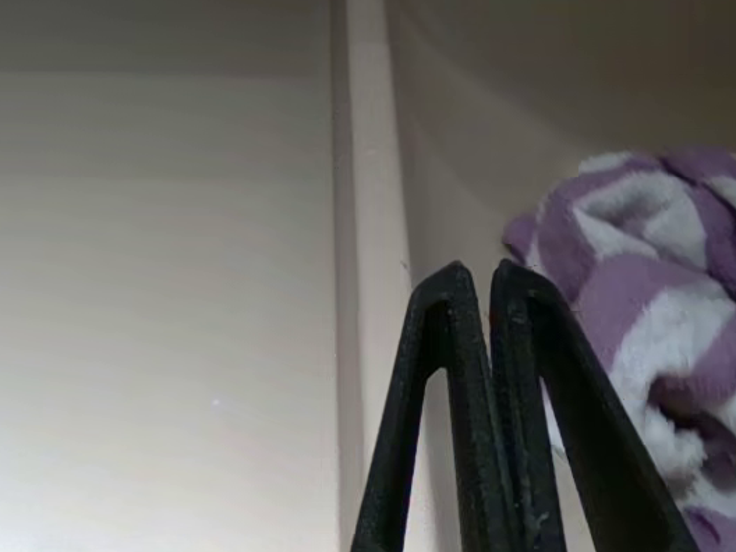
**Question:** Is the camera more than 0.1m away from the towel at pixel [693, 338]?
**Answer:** yes

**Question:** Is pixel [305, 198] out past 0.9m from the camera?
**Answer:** no

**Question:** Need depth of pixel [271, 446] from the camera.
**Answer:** ~0.296m

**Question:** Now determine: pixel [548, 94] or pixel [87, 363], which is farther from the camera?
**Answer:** pixel [548, 94]

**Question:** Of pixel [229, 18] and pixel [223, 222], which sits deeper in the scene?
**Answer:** pixel [229, 18]

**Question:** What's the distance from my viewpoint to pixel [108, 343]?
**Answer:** ~0.327m

